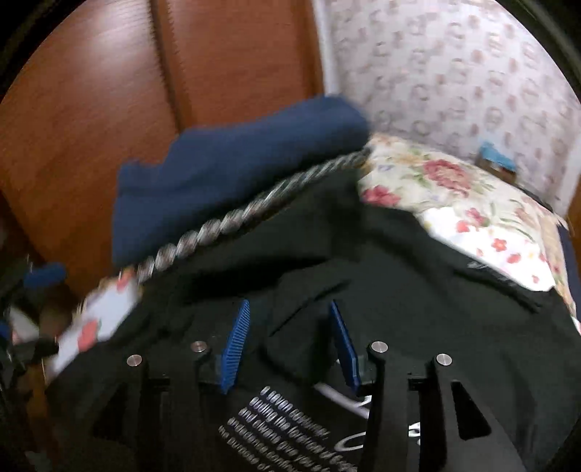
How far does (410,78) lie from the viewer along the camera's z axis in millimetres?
1087

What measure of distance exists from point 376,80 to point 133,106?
161.2 centimetres

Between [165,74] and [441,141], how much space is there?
1.683 meters

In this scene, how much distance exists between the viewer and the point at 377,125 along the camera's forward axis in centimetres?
151.7

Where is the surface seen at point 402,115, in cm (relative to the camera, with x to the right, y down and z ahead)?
(84.5, -98.1, 132.6)

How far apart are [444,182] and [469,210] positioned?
20.2 centimetres

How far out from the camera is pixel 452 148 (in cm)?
119.2

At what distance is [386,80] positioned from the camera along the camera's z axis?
1.220 meters

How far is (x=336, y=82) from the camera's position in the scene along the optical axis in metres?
1.481

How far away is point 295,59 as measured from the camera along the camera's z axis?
824 millimetres

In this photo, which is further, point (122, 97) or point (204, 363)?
point (122, 97)

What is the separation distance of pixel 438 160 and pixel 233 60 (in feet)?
2.858

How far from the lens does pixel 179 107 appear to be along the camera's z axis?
0.581 meters

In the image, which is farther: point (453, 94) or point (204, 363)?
point (453, 94)

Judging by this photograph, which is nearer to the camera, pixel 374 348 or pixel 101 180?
pixel 374 348

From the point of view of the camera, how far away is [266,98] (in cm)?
82.9

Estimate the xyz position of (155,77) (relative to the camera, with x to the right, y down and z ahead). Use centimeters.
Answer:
(-42.5, -54.2, 47.0)
